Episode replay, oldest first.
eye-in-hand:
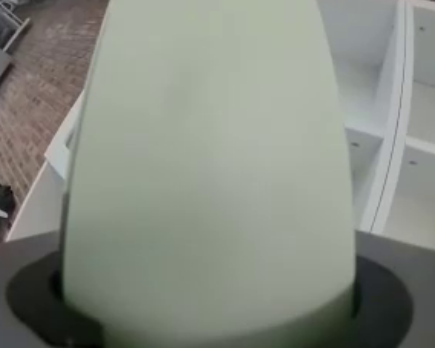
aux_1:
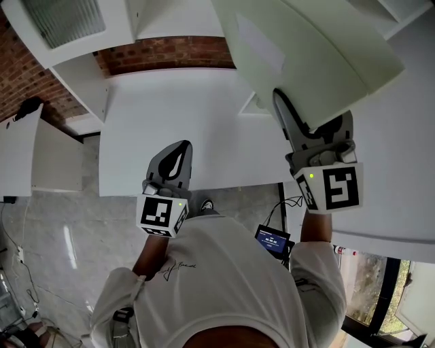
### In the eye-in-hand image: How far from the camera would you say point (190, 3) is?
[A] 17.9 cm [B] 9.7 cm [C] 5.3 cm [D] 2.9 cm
C

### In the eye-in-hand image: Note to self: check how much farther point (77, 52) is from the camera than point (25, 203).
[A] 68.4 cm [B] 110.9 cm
A

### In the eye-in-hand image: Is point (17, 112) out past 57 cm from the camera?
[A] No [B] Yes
B

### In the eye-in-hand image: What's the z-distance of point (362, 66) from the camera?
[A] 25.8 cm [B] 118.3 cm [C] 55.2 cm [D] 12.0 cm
C

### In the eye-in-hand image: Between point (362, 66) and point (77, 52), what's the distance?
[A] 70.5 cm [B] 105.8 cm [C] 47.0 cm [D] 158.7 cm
D

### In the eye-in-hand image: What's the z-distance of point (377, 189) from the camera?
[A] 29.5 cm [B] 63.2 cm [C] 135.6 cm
A

